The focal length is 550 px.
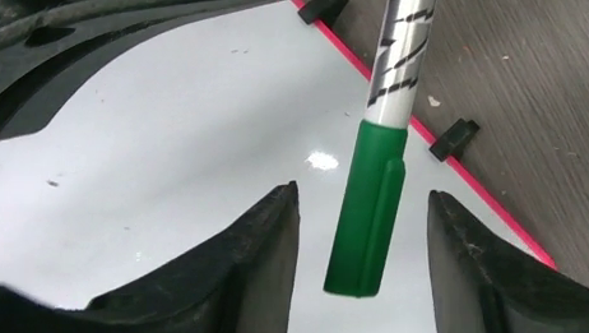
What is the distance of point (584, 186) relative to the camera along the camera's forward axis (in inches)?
13.43

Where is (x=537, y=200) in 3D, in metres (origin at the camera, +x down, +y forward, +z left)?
(0.024, 0.363, -0.167)

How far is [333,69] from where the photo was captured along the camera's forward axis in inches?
15.56

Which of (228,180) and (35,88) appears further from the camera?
(228,180)

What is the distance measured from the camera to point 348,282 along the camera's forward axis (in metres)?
0.122

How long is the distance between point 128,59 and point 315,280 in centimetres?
20.3

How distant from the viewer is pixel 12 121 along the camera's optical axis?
0.140m

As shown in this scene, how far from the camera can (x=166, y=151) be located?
1.249 feet

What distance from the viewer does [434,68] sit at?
1.284ft

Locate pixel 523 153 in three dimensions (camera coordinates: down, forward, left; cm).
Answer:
(-0.8, 36.2, -15.7)

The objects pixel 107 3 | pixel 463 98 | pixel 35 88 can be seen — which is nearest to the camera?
pixel 107 3

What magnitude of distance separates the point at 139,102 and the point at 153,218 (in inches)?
3.25

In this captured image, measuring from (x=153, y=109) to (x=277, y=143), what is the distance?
0.088 meters

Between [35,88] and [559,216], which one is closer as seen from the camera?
[35,88]

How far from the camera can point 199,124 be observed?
38.6 centimetres

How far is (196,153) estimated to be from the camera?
379 millimetres

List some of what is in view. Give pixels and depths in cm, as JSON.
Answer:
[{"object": "green cap", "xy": [366, 208], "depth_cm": 11.8}]

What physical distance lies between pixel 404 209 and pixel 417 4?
266 mm
